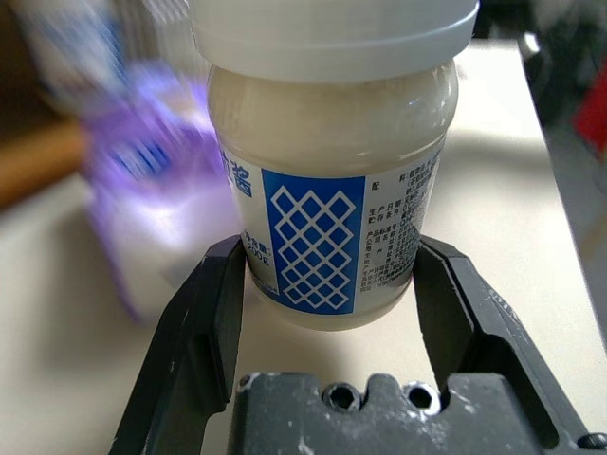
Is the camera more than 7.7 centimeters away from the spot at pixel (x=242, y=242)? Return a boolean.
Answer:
True
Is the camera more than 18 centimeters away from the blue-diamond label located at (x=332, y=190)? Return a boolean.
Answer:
False
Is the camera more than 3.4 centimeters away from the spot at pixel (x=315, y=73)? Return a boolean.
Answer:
True
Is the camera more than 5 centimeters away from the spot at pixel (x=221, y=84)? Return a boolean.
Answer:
True
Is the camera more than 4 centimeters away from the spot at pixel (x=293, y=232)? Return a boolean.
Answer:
True
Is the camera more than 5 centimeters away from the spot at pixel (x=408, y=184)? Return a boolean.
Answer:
True
